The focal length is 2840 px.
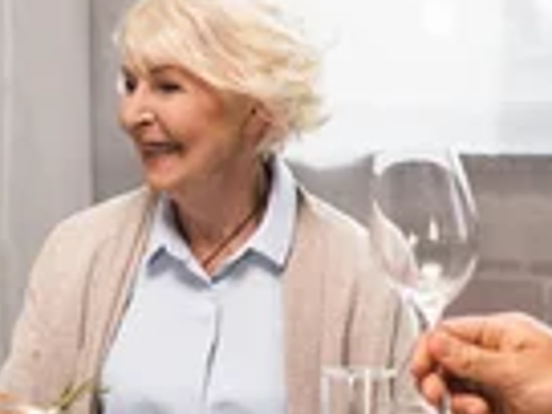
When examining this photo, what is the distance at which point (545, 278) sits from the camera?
451cm

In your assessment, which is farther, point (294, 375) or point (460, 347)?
point (294, 375)

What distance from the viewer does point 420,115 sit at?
15.1ft

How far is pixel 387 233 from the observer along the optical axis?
2.45m

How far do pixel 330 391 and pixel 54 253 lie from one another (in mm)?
1156

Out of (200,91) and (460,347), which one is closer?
(460,347)

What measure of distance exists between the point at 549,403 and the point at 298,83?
1.38 metres

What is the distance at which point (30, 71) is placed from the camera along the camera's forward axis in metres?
4.87

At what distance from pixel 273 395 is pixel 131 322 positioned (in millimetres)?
206

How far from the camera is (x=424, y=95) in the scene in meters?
4.59

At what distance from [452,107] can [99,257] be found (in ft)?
3.92

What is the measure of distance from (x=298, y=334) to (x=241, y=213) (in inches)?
7.8

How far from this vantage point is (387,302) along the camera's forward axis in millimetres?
3434

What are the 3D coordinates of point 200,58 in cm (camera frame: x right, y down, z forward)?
(-9, -18, 349)

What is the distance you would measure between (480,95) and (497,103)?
30mm

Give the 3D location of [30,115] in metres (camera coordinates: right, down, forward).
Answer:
(-0.42, -0.16, 4.87)

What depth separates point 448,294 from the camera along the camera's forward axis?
8.06ft

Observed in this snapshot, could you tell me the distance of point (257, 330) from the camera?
3.43 metres

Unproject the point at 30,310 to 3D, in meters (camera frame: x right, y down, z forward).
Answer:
(-0.31, 0.13, 3.55)

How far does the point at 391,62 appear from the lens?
461cm
